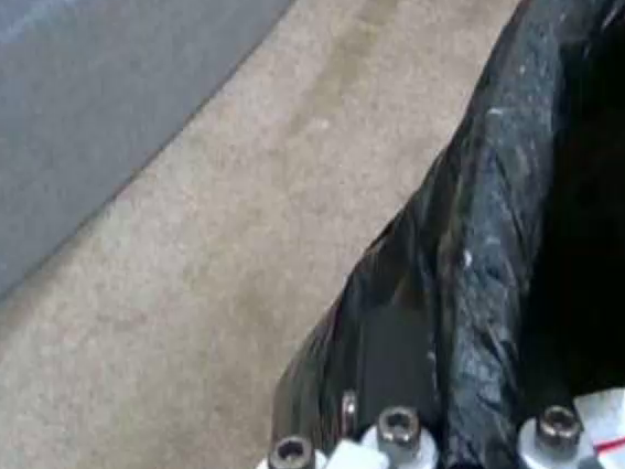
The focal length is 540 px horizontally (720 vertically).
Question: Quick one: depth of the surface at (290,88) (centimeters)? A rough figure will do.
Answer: Maybe 68cm.

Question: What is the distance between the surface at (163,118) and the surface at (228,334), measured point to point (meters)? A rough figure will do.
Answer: Around 0.20m, point to point.

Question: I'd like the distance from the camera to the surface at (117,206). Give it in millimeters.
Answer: I'd estimate 586mm.

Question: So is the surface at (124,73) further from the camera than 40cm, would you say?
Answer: Yes

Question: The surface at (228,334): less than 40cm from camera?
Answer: No

